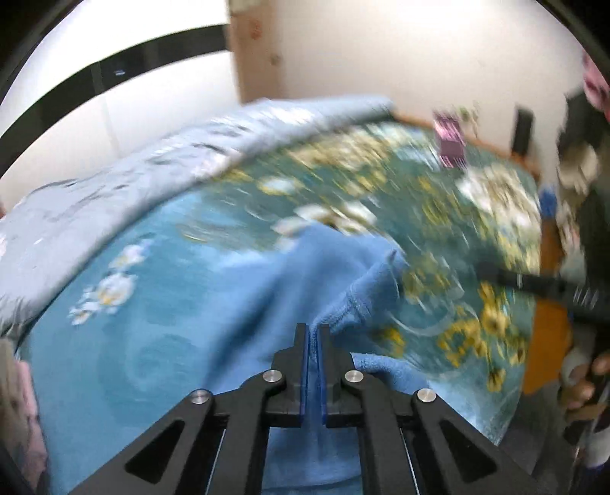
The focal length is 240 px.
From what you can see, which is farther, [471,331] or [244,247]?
[244,247]

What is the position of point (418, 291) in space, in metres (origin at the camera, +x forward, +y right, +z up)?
(0.240, 0.123, -0.027)

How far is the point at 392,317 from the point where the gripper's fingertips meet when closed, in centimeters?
12.8

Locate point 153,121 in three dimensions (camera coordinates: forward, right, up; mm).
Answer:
(1143, -1104, 1041)

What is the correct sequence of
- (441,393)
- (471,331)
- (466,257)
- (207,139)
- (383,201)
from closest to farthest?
(441,393) → (471,331) → (466,257) → (383,201) → (207,139)

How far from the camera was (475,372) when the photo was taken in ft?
0.566

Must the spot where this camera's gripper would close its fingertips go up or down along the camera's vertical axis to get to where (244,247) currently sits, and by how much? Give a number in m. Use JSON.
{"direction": "up", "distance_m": 0.063}

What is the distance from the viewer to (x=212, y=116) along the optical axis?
1052 mm

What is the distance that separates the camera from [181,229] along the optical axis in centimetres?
37.6

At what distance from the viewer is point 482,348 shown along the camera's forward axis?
0.186 metres

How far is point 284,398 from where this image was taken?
70 mm

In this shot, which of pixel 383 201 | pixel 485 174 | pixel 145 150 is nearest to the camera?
pixel 383 201

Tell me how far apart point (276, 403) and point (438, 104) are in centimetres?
216.1

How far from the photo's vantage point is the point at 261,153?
534mm

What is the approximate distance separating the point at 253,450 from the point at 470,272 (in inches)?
11.90

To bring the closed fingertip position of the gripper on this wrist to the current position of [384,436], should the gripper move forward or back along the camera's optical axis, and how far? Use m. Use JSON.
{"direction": "back", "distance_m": 0.082}

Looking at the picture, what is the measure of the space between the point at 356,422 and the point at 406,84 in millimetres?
2273

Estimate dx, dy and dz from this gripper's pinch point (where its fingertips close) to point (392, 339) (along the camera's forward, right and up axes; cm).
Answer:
(7.9, 8.2, -3.5)

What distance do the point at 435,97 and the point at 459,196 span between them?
1.754m

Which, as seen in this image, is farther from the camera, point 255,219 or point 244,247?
point 255,219

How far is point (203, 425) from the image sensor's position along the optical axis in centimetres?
5.2

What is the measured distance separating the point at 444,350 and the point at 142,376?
1.079 ft

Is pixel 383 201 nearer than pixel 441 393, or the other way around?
pixel 441 393

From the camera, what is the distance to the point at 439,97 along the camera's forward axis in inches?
50.86

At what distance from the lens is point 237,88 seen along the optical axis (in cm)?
142.6

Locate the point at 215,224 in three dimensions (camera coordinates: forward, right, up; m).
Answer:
(0.369, -0.156, 0.073)

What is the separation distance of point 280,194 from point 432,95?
190.8 centimetres
